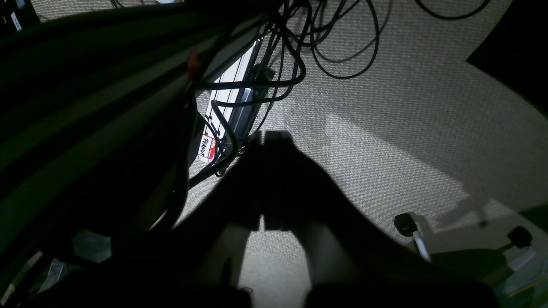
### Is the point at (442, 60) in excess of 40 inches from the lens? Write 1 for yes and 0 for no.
0

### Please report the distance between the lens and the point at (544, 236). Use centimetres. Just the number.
72.2

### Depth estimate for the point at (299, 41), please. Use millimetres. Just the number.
487

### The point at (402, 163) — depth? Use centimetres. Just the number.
62.7

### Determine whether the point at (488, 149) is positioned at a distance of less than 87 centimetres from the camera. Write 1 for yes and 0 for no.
1

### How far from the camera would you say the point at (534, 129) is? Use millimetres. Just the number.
528

